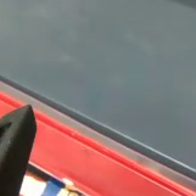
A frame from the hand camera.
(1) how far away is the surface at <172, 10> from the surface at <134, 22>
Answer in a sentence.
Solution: That's roughly 3.7 centimeters.
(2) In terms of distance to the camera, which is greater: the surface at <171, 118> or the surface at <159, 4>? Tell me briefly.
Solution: Looks like the surface at <159, 4>.
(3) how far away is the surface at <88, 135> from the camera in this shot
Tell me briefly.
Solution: Somewhere near 28.1 centimeters.
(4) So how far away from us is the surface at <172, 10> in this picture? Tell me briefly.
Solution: Approximately 34.7 centimeters.
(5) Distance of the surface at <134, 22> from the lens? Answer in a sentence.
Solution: It's about 34.1 centimeters away.
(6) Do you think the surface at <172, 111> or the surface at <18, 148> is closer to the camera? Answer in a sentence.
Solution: The nearer one is the surface at <18, 148>.
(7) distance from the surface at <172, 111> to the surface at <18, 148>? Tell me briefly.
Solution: Roughly 17.9 centimeters in a straight line.
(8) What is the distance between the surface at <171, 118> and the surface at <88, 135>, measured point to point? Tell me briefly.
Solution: roughly 5.9 centimeters
